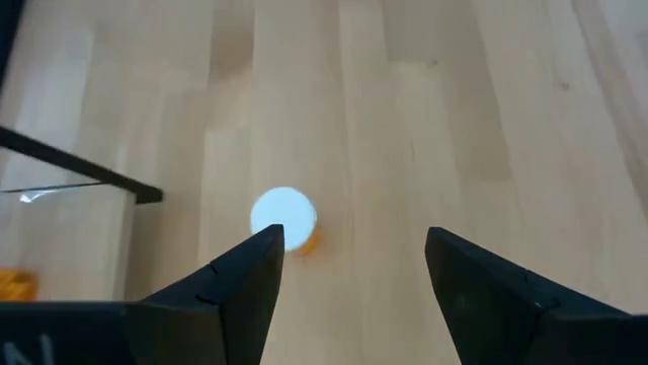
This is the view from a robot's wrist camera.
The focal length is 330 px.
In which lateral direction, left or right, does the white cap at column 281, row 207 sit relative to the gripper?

Left

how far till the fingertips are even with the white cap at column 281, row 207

About 112 millimeters

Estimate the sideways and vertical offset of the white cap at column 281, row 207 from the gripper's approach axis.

42 millimeters left, then 36 millimeters down

